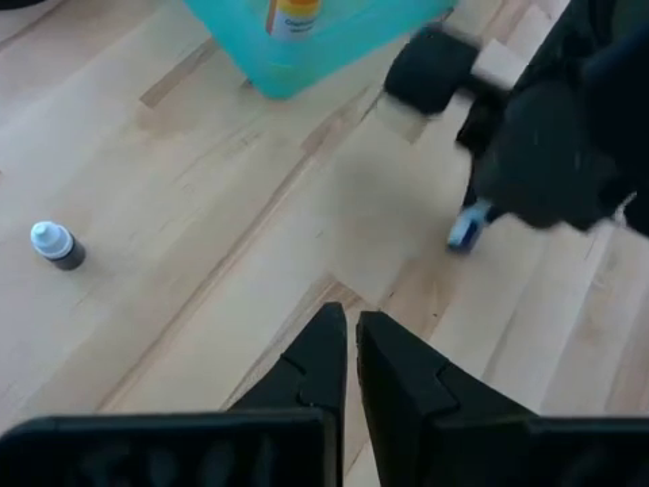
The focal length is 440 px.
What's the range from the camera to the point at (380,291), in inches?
Approximately 11.9 in.
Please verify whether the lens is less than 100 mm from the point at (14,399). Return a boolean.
False
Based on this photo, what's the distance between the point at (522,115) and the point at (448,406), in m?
Approximately 0.173 m.
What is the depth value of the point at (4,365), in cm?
Approximately 23.5 cm.
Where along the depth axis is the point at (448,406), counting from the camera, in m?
Approximately 0.061 m.
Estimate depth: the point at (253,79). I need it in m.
Approximately 0.323 m.
